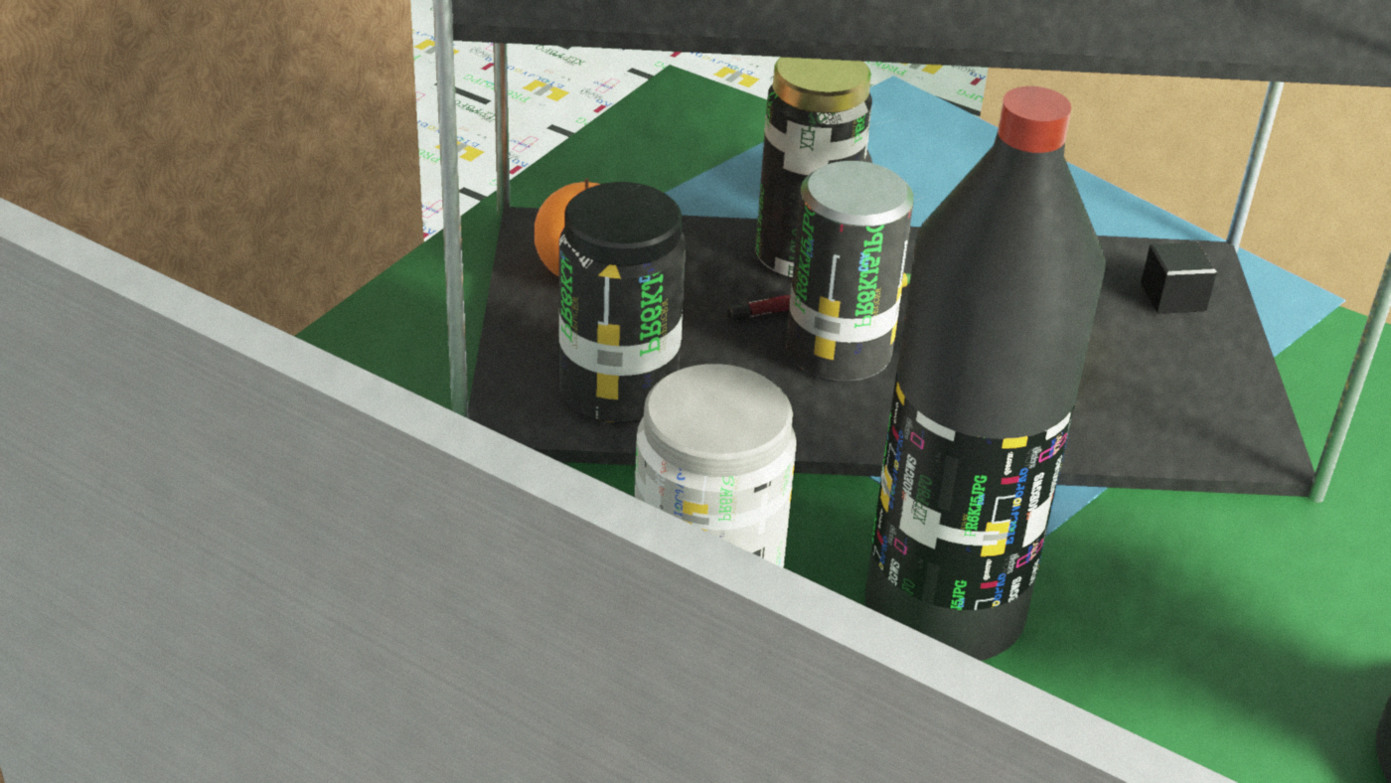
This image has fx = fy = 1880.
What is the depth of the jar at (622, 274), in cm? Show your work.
True size ≈ 14.0 cm
Edges: (622, 182), (622, 422)
Apparent size = 422 - 182 = 240 px
Distance from the camera = focal length * true size / apparent size = 1880 * 14.0 / 240 = 109.7 cm
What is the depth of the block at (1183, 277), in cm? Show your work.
True size ≈ 4.7 cm
Edges: (1141, 279), (1215, 276)
Apparent size = sqrt((1215 - 1141)^2 + (279 - 276)^2) = 74 px
Distance from the camera = focal length * true size / apparent size = 1880 * 4.7 / 74 = 119.4 cm
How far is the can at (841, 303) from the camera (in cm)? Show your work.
True size ≈ 13.4 cm
Edges: (831, 381), (862, 161)
Apparent size = sqrt((862 - 831)^2 + (381 - 161)^2) = 222 px
Distance from the camera = focal length * true size / apparent size = 1880 * 13.4 / 222 = 113.5 cm
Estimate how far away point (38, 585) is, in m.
0.954
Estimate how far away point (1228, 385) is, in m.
1.165
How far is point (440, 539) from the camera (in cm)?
73.5
